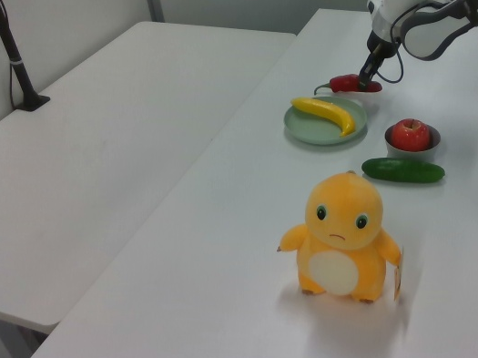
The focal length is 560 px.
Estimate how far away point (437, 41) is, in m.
1.08
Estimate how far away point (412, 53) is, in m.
1.12
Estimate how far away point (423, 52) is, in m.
1.10
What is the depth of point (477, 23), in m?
1.03
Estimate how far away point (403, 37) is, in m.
1.12
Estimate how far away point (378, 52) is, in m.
1.28
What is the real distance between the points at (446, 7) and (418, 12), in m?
0.07
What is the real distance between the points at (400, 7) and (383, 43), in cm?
10.8
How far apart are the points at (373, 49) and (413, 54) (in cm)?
17.4
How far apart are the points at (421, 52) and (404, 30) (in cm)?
5.5
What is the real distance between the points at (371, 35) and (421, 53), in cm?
19.5
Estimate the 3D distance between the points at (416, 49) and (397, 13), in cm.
12.2
